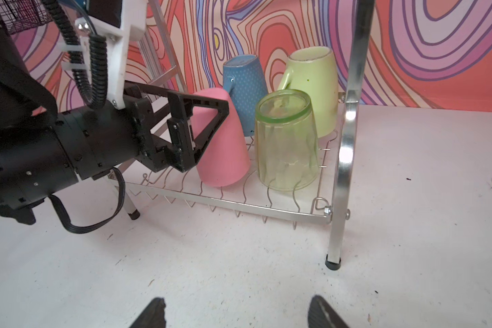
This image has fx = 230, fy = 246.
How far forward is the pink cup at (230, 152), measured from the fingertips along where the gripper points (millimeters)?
210 mm
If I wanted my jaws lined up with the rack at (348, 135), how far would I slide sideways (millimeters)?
96 mm to the right
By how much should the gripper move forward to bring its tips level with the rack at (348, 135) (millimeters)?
117 mm
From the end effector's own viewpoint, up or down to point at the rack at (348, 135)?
up
